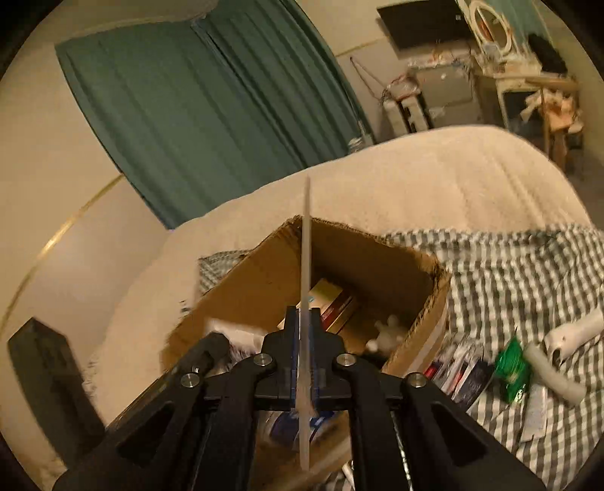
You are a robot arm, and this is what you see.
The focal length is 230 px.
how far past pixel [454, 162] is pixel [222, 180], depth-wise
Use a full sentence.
Along the optical axis, pixel [222, 180] lies beyond pixel [454, 162] by 131.6 cm.
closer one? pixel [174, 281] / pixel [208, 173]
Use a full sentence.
Comparing pixel [174, 281] and pixel [208, 173], the smaller distance from the camera belongs to pixel [174, 281].
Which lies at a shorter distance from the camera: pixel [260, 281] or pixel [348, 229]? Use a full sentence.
Between pixel [260, 281] and pixel [348, 229], the one closer to the camera is pixel [348, 229].
